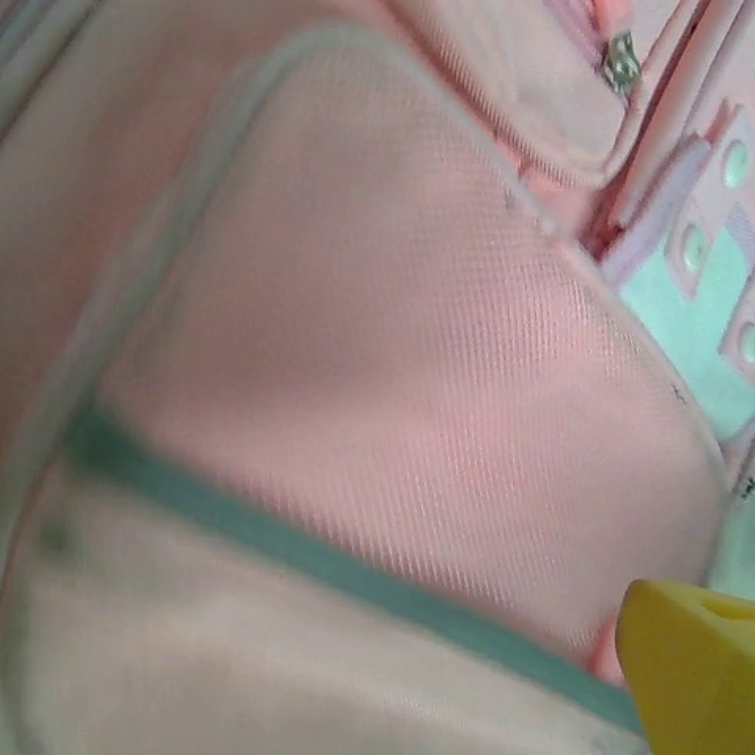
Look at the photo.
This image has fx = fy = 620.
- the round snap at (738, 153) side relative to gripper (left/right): right
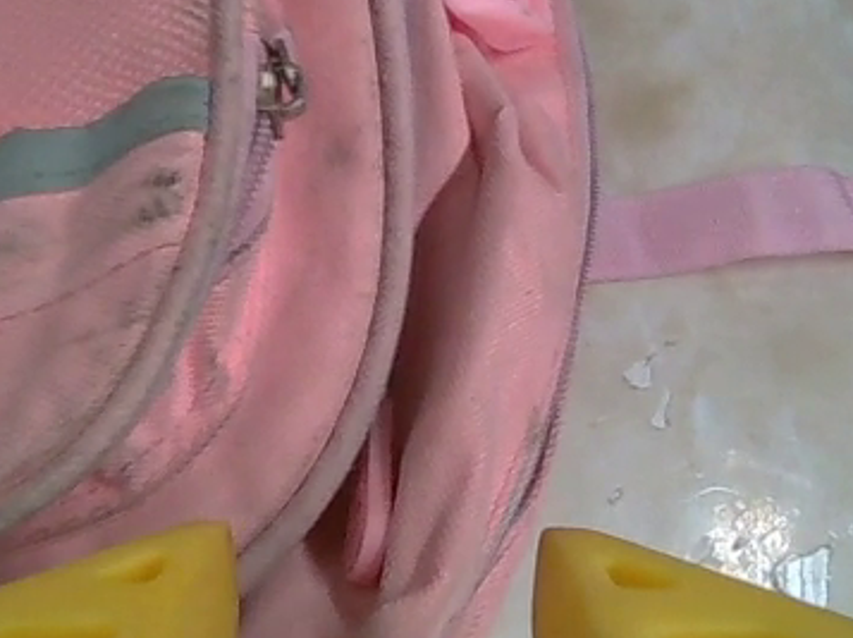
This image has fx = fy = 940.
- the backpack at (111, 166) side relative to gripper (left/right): left
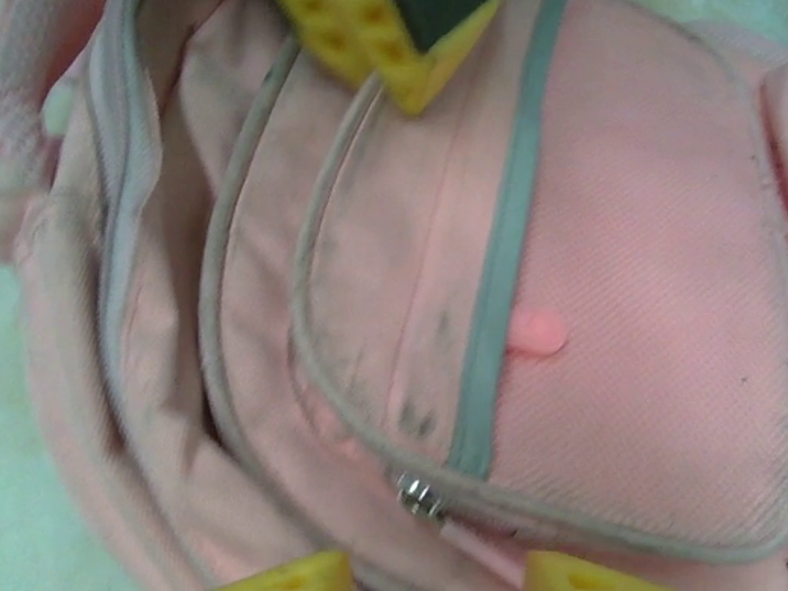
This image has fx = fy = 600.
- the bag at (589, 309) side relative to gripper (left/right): right
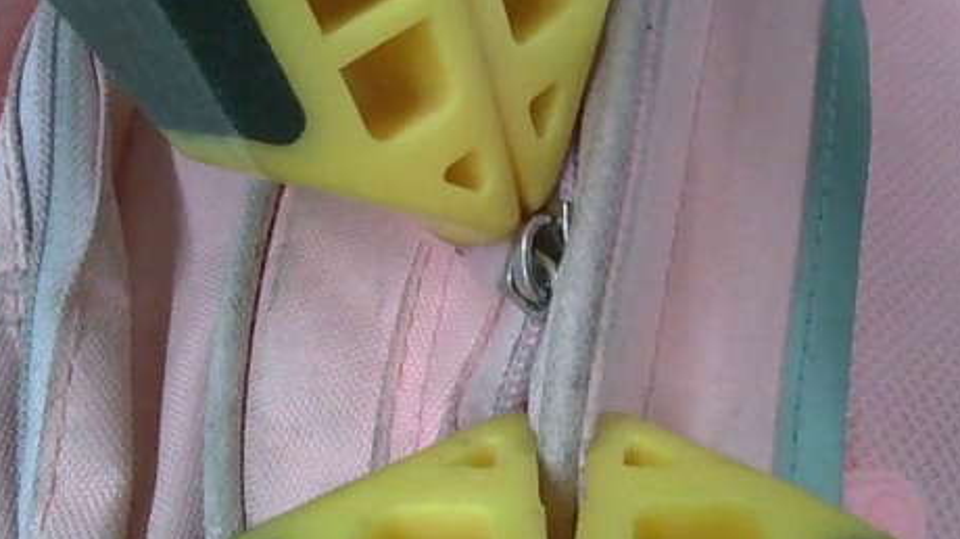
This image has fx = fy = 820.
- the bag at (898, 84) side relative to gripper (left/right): right
